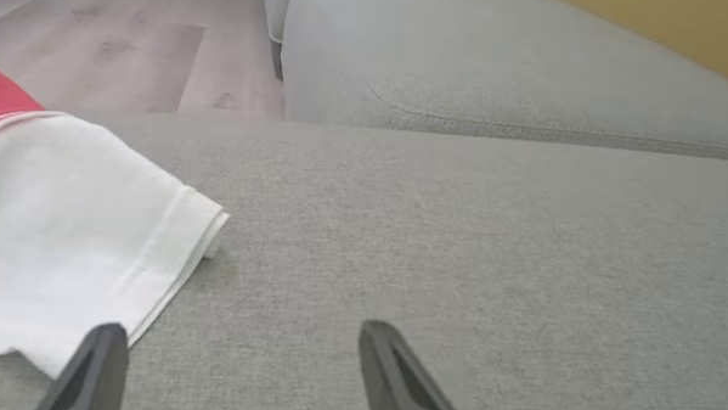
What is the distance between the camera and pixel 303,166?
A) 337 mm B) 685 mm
A
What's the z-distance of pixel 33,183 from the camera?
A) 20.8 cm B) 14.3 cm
A
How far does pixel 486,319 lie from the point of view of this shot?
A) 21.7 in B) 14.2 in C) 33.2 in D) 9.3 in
D
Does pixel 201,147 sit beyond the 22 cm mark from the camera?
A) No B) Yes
B
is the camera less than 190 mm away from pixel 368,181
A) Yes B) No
B
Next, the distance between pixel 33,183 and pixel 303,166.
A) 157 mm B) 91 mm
A
